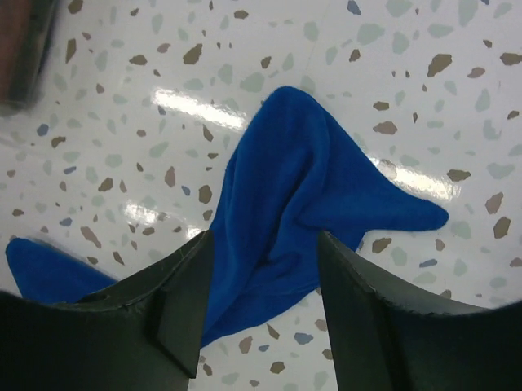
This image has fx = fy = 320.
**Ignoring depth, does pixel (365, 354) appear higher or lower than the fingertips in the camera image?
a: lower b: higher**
a

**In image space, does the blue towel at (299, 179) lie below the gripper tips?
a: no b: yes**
a

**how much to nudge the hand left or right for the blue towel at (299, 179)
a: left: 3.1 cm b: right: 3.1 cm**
b

